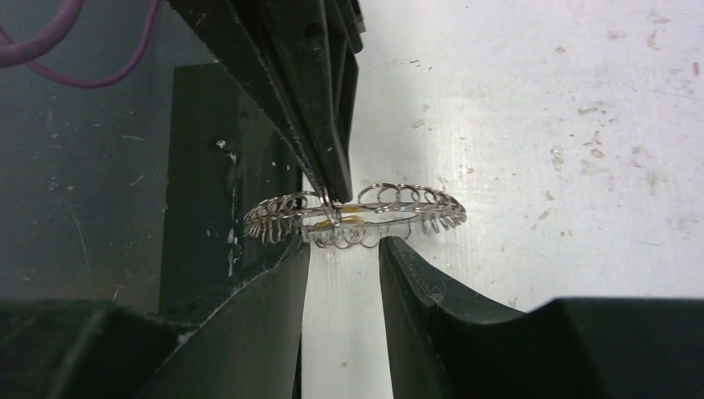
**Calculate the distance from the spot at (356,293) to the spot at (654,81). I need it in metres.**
My estimate is 0.316 m.

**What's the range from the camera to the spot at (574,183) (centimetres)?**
The depth is 30.3 cm.

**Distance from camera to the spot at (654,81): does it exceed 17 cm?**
yep

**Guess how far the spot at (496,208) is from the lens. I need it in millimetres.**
It's about 309 mm away.

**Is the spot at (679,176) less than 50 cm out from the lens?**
yep

